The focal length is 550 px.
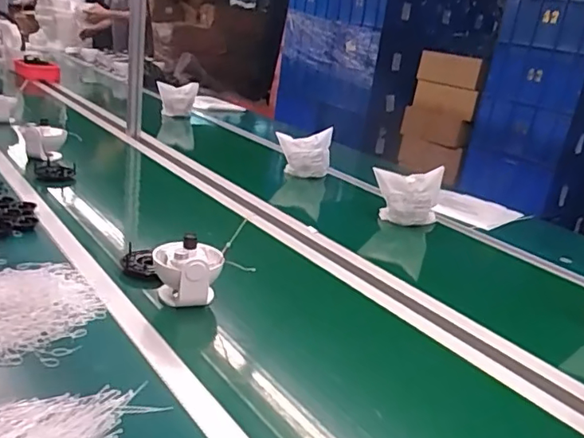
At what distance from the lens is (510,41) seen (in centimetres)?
264.7

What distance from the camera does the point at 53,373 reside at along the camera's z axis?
28.04 inches

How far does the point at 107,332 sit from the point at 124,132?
1172mm

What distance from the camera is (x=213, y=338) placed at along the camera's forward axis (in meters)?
0.899

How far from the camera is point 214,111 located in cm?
269.5

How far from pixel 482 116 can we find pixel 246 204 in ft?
5.816

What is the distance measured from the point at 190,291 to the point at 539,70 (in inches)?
87.53

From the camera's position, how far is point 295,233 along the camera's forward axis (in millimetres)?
1312

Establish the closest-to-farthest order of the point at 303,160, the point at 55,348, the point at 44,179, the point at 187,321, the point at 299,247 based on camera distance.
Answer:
the point at 55,348 < the point at 187,321 < the point at 299,247 < the point at 44,179 < the point at 303,160

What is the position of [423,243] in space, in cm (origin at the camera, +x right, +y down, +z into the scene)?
(33.5, 6.2, 139.9)

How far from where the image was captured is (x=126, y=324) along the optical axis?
0.905m

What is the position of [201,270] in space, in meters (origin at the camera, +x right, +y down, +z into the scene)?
(-0.145, 0.083, 0.887)

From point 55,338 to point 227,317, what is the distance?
30.4cm

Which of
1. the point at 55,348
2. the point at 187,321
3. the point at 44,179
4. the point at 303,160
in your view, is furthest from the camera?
the point at 303,160

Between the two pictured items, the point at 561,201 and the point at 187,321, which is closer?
the point at 187,321

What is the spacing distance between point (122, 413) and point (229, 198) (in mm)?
919

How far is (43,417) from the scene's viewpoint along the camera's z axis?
63.2 centimetres

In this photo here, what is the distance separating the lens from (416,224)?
1417 millimetres

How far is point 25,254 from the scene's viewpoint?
39.54 inches

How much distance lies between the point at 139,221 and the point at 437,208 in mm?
810

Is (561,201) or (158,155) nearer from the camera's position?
(158,155)

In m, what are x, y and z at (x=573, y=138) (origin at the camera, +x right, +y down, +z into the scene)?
(1.330, -0.379, 2.583)
